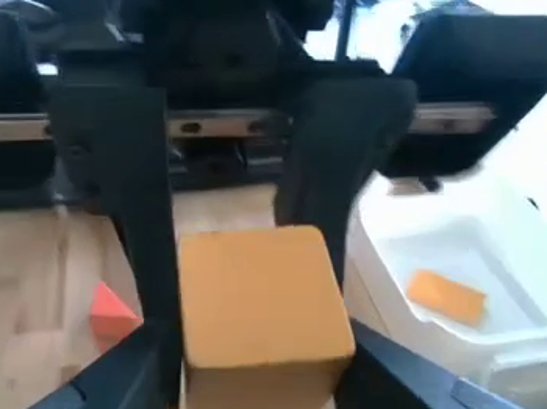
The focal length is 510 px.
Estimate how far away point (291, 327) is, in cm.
9.3
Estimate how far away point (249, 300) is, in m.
0.10
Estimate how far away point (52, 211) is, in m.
0.57
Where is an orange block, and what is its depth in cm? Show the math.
Pixel: (116, 320)
Opposite edges: (92, 331), (122, 301)
Size in pixels = sqrt((122 - 92)^2 + (331 - 301)^2) = 42 px
Actual size: about 3.6 cm
Depth = focal length * actual size / size in pixels = 510 * 3.6 / 42 = 43.7 cm
